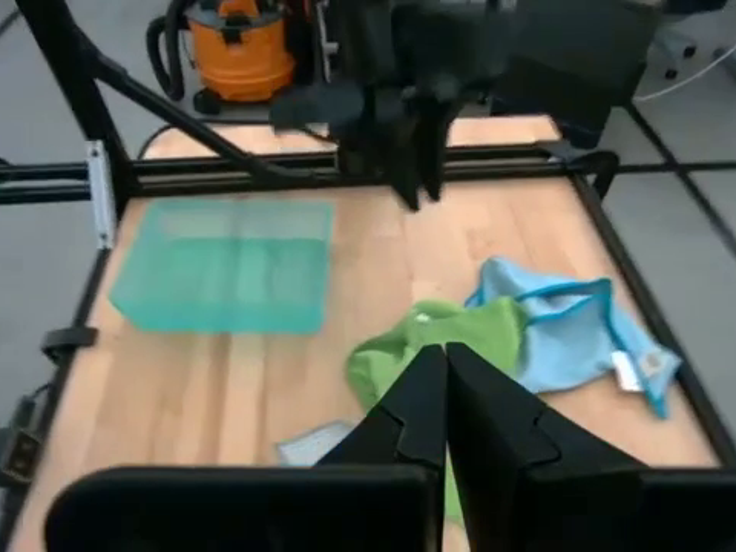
Operator: Which one is closer up, the spot at (414, 63) or the spot at (572, 269)?
Robot: The spot at (414, 63) sits closer.
Operator: Please tell me whether the spot at (733, 249) or the spot at (347, 249) is farther from the camera.
Robot: The spot at (733, 249) is deeper.
Operator: I'd like to know which is nearer the camera: the spot at (97, 94) or the spot at (235, 65).
Robot: The spot at (97, 94) is nearer.
Operator: Give the depth of the spot at (2, 528) relative to the camera. Use centimetres.
Robot: Approximately 48.9 centimetres.
